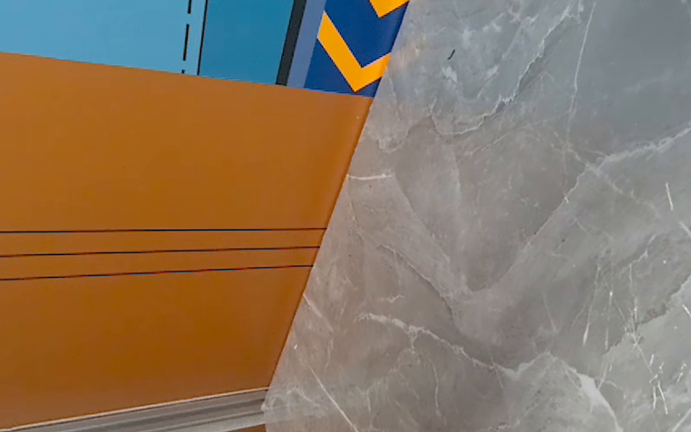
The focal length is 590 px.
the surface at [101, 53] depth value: 0.536 m
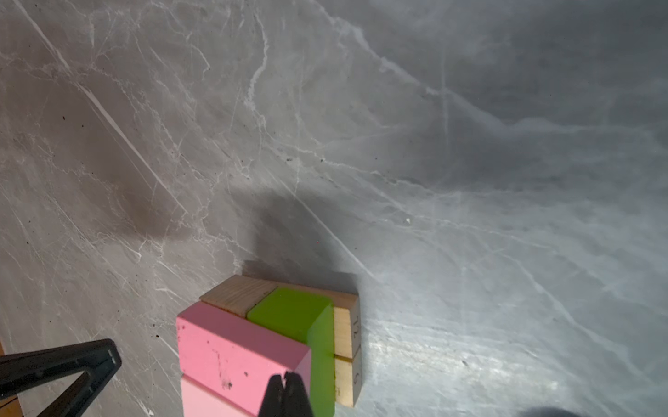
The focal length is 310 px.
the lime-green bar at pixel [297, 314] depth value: 0.134 m
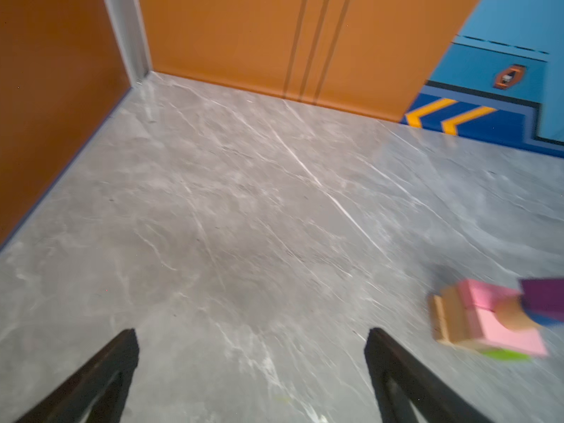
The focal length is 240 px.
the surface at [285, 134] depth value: 0.466 m
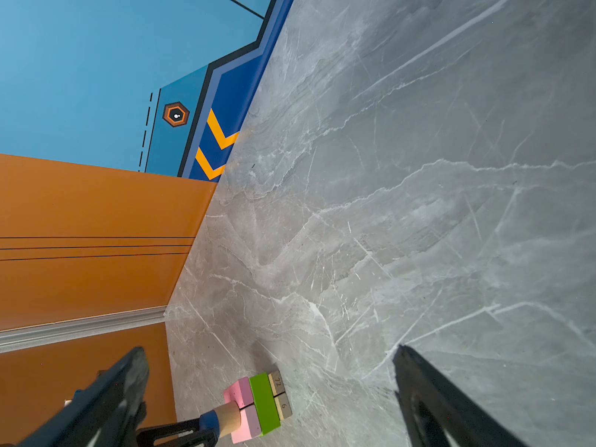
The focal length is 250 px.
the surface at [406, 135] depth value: 0.230 m
